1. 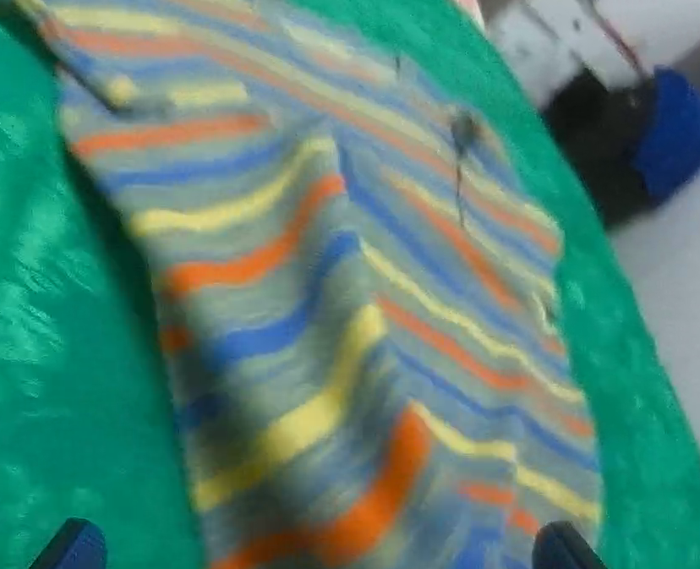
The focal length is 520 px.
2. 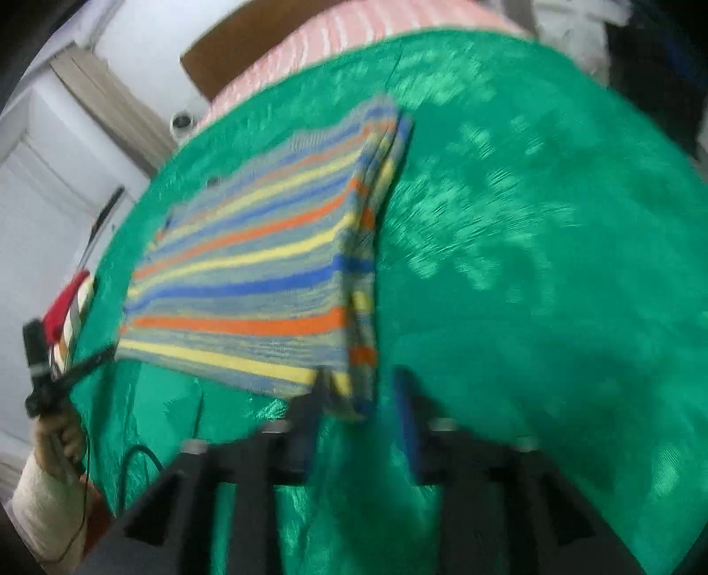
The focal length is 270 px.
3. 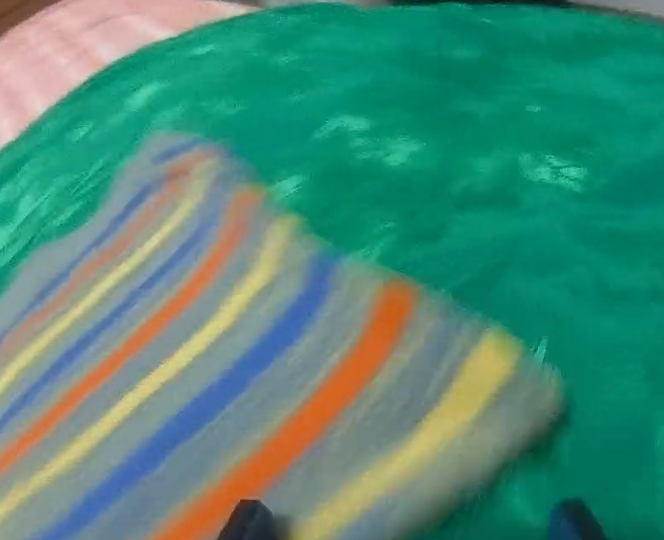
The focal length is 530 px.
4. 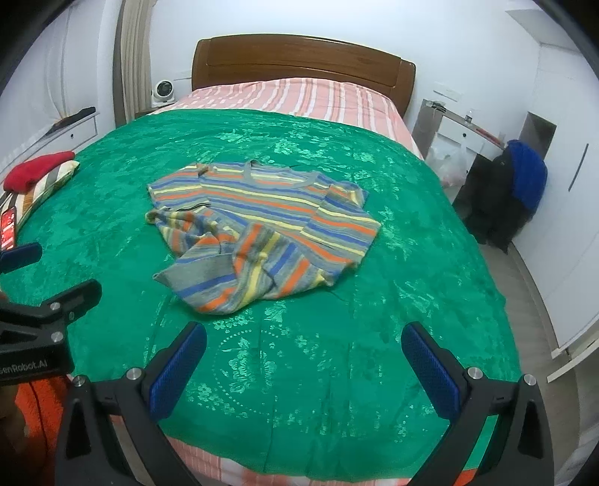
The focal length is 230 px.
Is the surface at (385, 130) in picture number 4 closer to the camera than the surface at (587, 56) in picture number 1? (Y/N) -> Y
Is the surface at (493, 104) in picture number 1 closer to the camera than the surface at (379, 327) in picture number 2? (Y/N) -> N
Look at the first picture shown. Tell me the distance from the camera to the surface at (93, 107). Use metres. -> 0.204
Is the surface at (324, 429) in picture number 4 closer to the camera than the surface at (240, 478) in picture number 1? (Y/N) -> N
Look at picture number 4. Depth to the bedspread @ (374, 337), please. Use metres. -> 0.257
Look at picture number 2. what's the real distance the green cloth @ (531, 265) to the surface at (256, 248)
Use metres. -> 0.178
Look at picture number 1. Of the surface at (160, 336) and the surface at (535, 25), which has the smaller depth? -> surface at (160, 336)
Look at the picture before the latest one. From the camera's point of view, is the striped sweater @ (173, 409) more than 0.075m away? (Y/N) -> Y
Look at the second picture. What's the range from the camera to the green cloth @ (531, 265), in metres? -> 0.110
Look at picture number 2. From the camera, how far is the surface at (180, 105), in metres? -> 1.305
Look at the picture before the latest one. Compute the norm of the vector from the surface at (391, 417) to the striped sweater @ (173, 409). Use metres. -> 0.075
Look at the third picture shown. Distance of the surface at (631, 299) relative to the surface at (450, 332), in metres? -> 0.057
